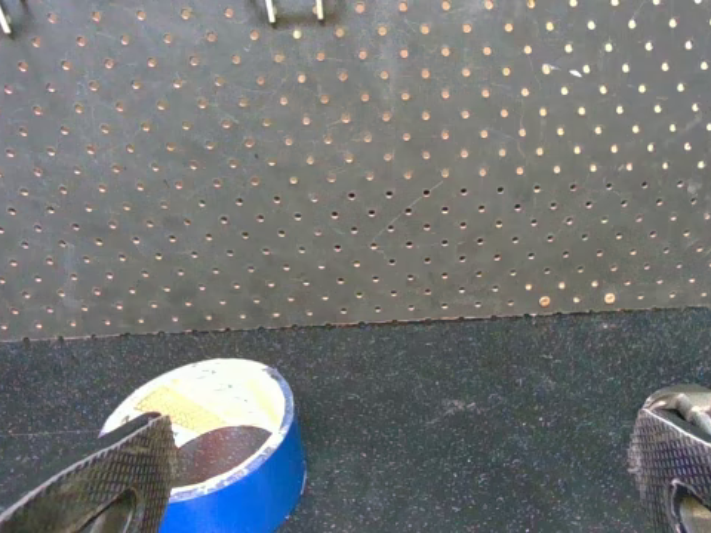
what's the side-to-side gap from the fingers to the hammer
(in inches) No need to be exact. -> 7 inches right.
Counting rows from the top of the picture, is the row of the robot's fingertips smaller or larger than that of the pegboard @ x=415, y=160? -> Larger.
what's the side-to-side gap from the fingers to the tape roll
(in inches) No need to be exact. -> 4 inches left.
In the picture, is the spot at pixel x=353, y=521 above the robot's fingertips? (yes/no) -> No.
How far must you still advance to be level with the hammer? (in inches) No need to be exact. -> 6 inches.
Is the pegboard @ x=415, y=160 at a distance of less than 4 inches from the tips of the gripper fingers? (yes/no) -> No.
